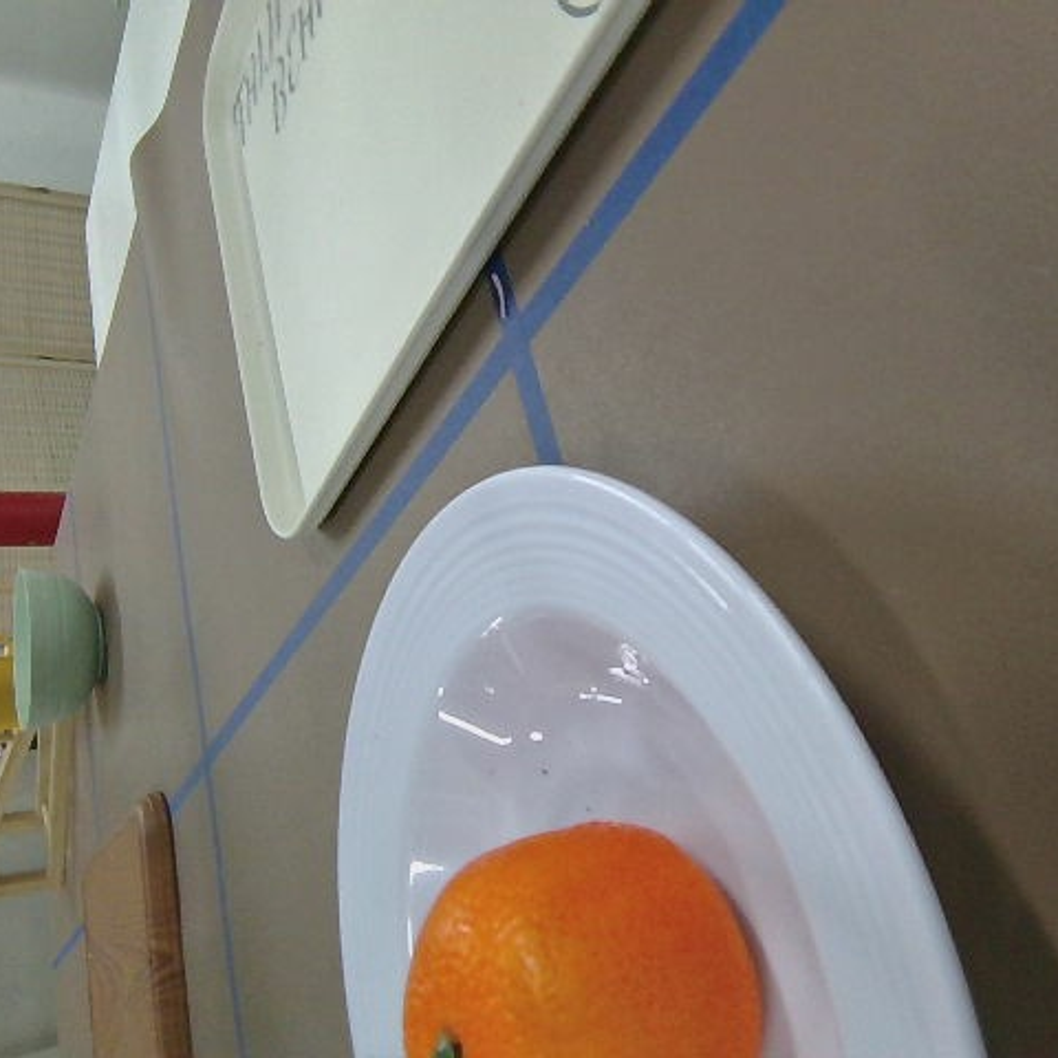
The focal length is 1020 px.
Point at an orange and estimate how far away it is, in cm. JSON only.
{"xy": [589, 942], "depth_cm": 17.6}
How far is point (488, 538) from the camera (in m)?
0.23
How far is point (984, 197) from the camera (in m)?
0.16
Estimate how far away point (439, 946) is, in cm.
19.1
